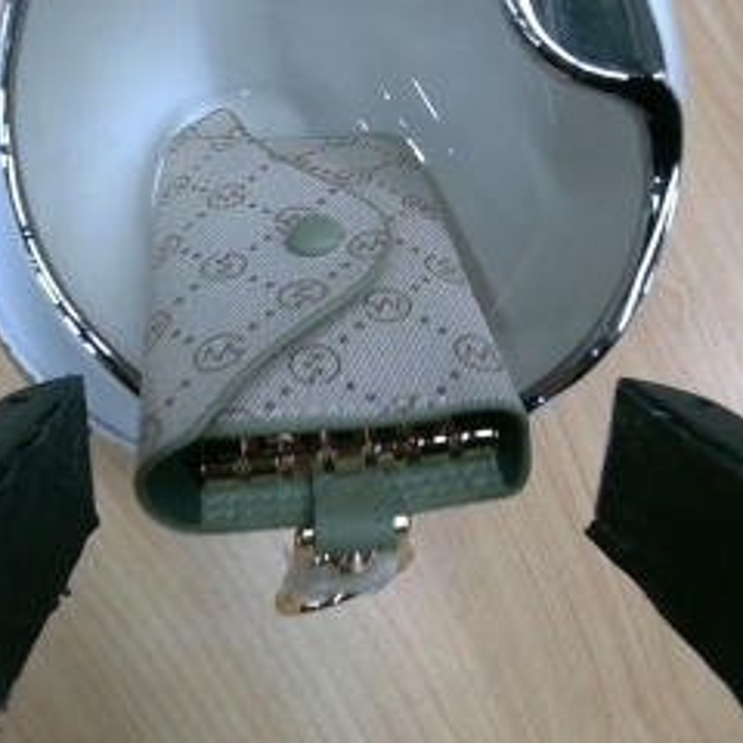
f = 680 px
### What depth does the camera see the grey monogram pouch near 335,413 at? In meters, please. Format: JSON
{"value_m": 0.103}

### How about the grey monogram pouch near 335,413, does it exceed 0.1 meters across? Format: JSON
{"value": false}

